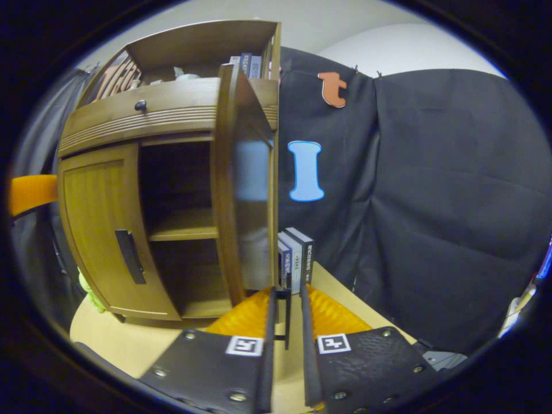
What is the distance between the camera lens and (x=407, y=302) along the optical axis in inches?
24.61

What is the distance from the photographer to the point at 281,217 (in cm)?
77.6

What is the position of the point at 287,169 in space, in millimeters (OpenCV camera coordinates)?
(47, -173, 736)

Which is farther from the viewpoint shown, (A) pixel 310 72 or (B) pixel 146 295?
(A) pixel 310 72

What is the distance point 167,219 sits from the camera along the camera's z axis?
432 millimetres

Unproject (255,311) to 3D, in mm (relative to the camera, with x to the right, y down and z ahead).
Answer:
(-14, 75, 101)

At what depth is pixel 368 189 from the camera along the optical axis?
0.869 meters

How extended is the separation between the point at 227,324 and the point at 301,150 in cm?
72.9

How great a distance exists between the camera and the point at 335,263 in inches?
36.52

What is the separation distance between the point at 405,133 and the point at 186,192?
1003mm

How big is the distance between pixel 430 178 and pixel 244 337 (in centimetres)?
86.7

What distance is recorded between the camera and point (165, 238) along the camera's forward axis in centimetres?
32.5

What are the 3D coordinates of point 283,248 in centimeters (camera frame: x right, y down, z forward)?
(2.2, 13.5, 52.4)

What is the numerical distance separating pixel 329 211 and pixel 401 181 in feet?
1.276

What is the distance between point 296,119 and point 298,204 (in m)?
0.421

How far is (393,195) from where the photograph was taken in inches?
30.07

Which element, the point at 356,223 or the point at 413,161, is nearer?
the point at 413,161

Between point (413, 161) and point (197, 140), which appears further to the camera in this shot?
point (413, 161)

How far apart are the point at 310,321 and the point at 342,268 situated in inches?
38.86

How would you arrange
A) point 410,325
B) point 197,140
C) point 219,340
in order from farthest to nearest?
point 410,325 > point 197,140 > point 219,340

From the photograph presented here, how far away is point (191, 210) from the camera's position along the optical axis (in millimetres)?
536

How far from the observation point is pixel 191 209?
1.839ft

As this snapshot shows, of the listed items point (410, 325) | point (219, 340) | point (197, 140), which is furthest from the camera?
point (410, 325)
